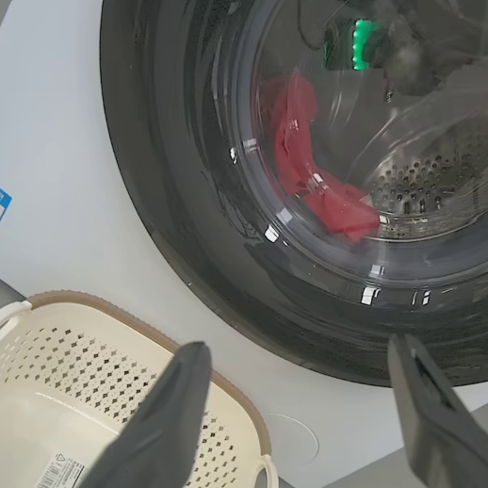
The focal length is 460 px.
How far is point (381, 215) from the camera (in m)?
0.487
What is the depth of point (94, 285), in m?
0.498
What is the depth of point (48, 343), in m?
0.462
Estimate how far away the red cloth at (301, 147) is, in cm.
45.7
